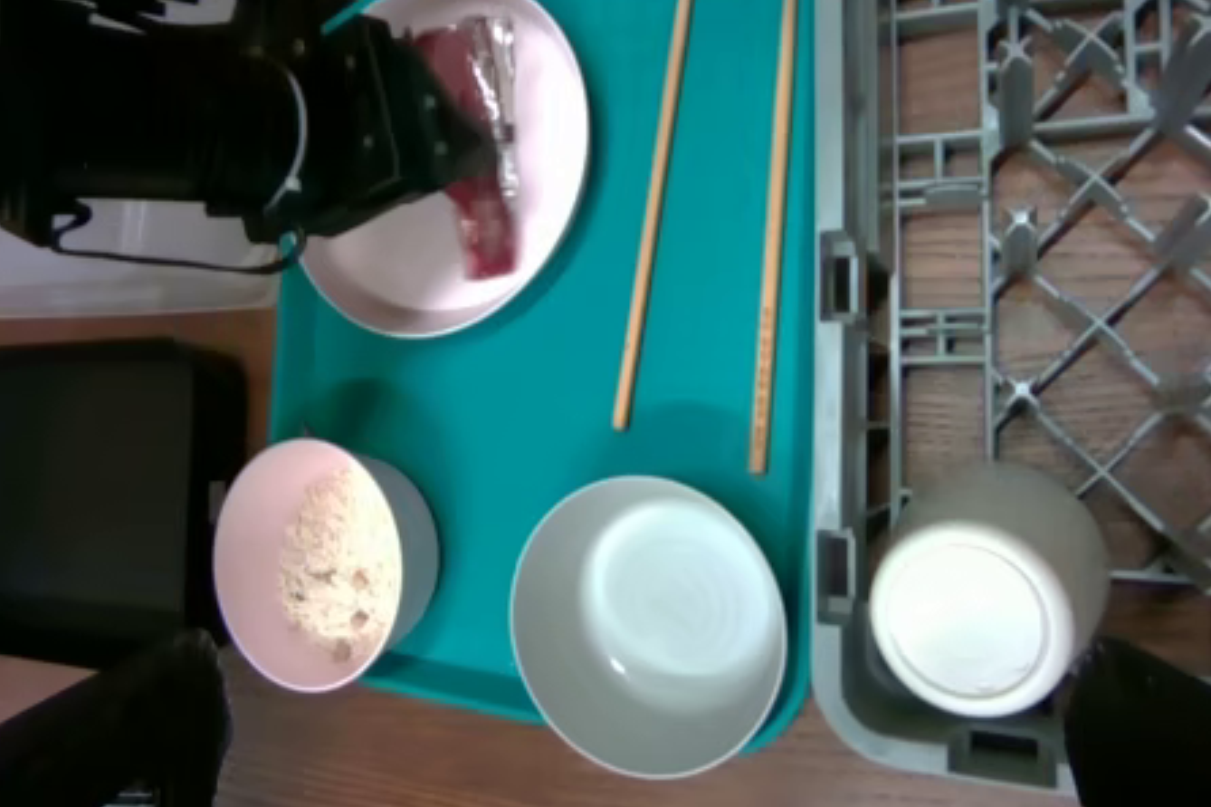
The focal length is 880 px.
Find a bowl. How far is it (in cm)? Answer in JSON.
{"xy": [647, 607], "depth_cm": 39.5}
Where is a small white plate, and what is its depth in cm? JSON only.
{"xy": [389, 267], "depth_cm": 46.8}
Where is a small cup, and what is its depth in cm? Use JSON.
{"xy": [992, 574], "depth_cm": 24.1}
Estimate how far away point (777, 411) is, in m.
0.383
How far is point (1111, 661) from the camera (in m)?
0.087
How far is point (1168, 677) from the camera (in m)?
0.080
